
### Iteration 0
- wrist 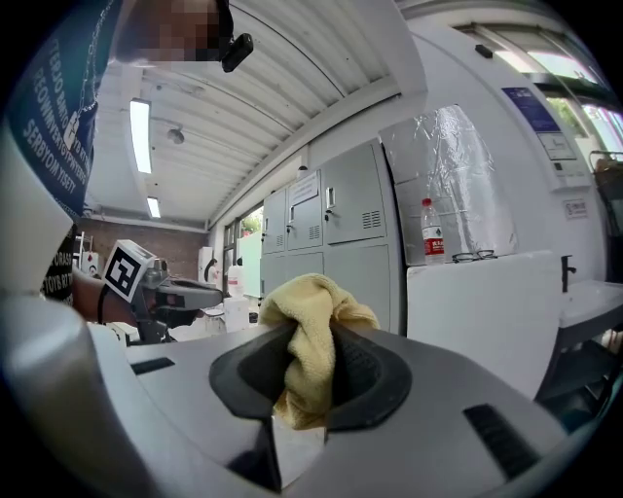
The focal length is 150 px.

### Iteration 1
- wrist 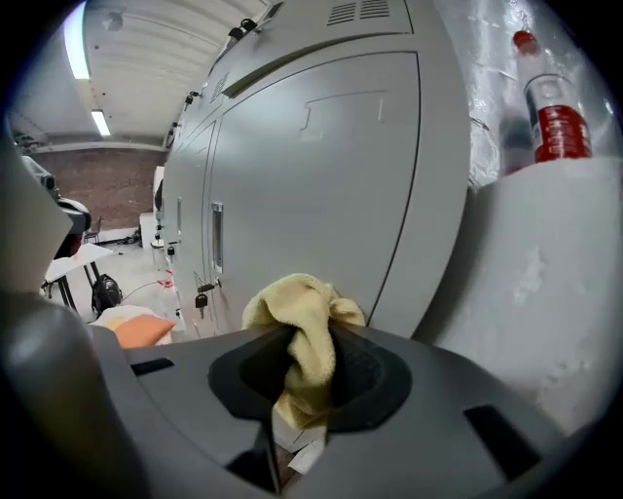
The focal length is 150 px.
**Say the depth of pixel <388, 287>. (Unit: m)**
0.09m

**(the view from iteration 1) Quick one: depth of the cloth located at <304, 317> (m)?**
0.09m

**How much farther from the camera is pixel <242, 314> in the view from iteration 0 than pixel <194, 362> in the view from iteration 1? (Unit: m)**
1.94m

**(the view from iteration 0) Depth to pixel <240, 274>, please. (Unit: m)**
2.11m

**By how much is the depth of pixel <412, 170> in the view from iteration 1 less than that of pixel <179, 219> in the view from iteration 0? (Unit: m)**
3.87m

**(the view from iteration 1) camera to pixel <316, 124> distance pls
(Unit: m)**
0.09m

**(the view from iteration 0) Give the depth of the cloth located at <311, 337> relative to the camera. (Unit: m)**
0.09m

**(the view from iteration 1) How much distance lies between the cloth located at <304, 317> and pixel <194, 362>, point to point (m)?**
0.07m

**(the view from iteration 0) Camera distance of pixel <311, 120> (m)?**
1.37m

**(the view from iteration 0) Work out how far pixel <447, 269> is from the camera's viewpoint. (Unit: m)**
0.31m

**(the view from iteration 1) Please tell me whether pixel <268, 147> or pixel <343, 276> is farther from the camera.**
pixel <268, 147>

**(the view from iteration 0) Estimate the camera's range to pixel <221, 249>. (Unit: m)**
4.02m

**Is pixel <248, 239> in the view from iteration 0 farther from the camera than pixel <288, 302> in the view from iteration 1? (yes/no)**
yes

